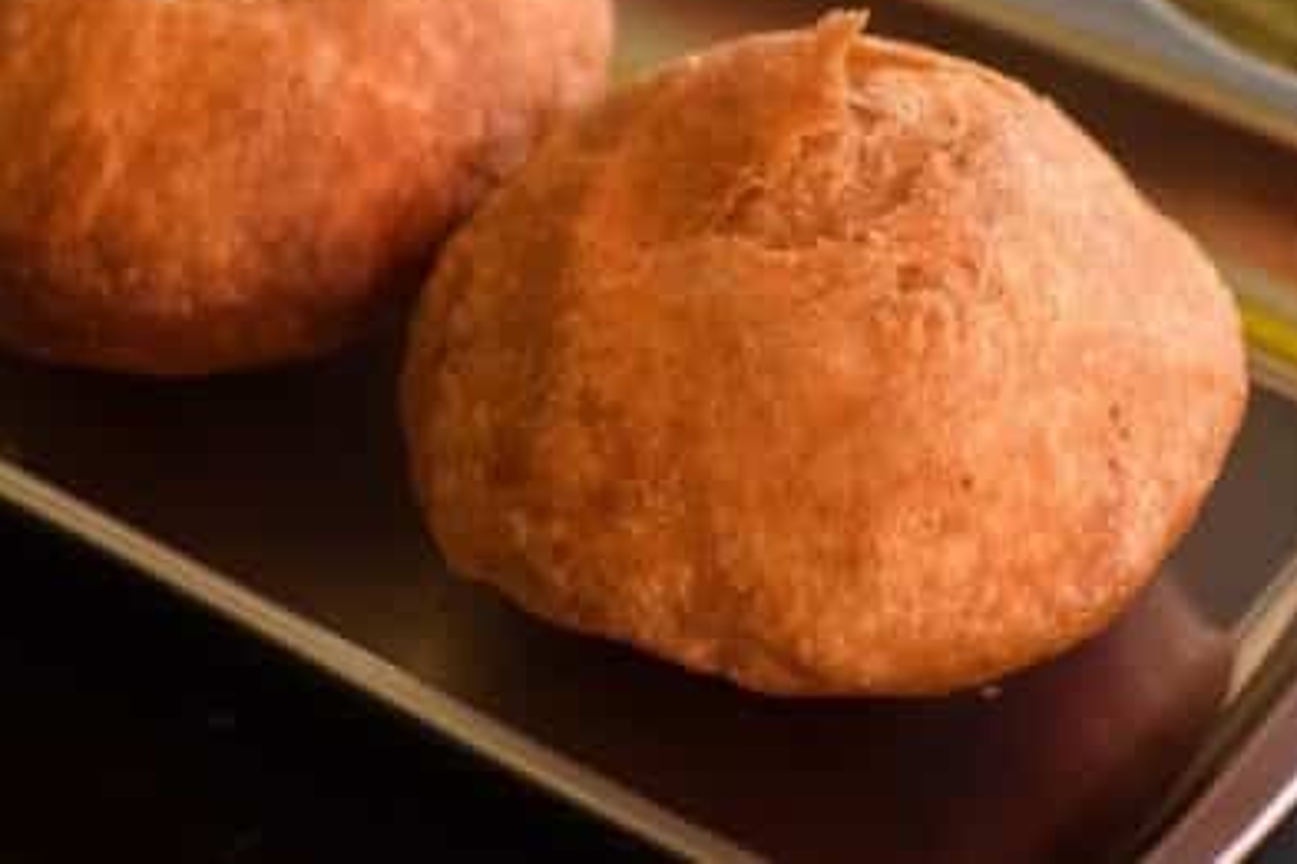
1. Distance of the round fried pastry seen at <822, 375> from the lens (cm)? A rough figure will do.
The photo places the round fried pastry seen at <822, 375> at a depth of 39 centimetres.
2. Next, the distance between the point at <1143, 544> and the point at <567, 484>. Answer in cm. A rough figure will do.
The 3D distance between the point at <1143, 544> and the point at <567, 484> comes to 5 centimetres.
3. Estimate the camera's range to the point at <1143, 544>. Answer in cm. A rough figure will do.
The estimated depth of the point at <1143, 544> from the camera is 39 centimetres.
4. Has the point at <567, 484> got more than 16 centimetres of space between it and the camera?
yes
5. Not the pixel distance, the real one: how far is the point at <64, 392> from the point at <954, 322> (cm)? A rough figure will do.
The 3D distance between the point at <64, 392> and the point at <954, 322> comes to 9 centimetres.
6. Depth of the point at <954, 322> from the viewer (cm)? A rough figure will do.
The camera sees the point at <954, 322> at a depth of 39 centimetres.
